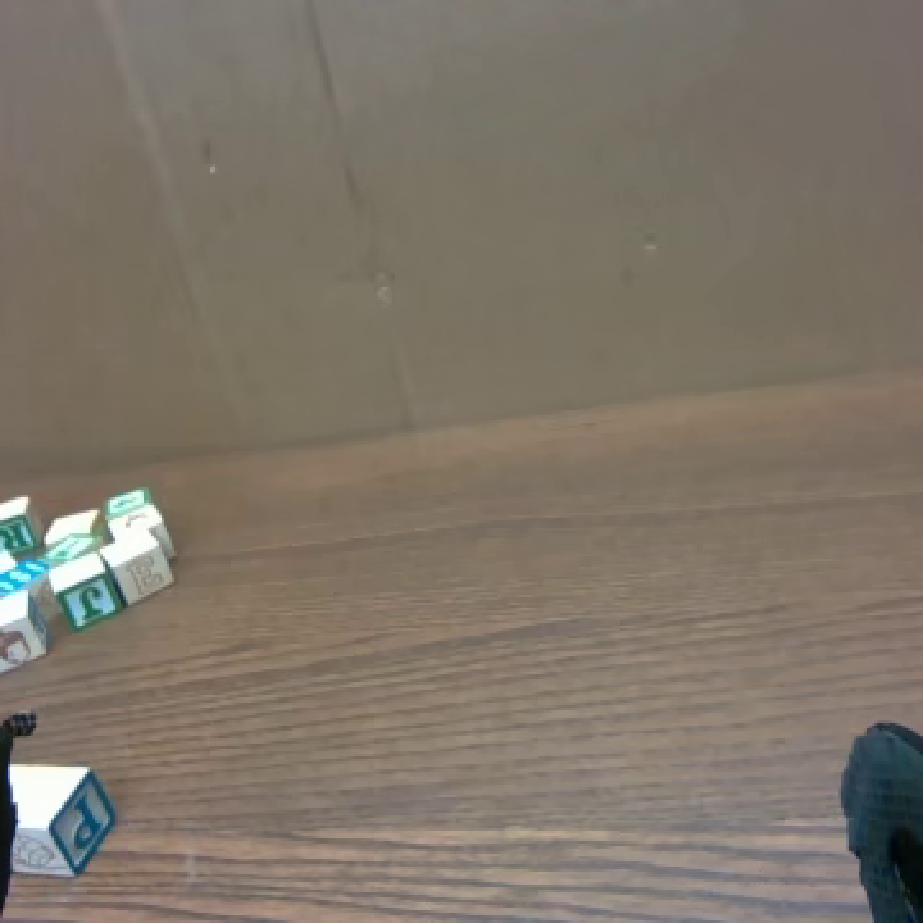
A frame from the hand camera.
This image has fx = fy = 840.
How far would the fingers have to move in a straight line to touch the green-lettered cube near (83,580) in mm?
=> The green-lettered cube near (83,580) is located 441 mm from the end effector's fingertips.
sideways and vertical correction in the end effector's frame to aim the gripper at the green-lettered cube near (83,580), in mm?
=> The in-plane displacement from the gripper axis to the green-lettered cube near (83,580) amounts to 214 mm to the left and 193 mm down.
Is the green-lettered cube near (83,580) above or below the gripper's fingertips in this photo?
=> In the photo, the green-lettered cube near (83,580) is above the gripper's fingertips.
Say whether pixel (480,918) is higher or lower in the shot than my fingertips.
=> In the shot, pixel (480,918) appears lower than the fingertips.
